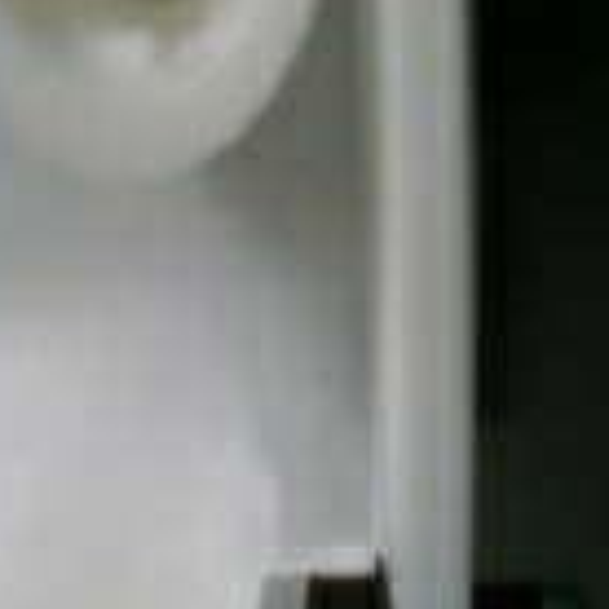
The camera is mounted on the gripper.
the spot at (602,518) depth (from camera): 10.5 cm
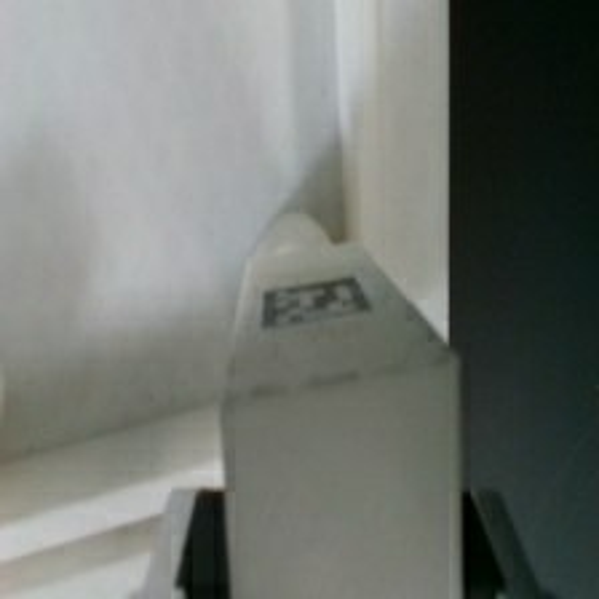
the spot at (578,512) depth (from camera): 19.1 cm
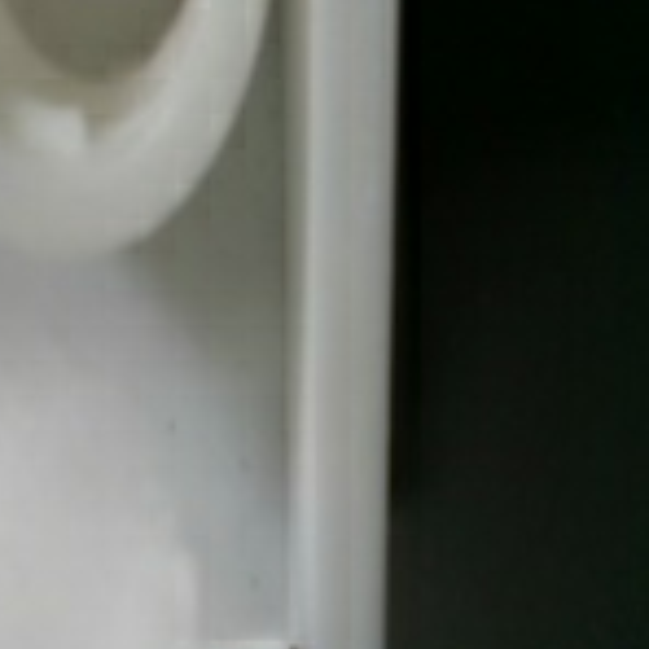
the spot at (199,541) depth (from camera): 11.1 cm
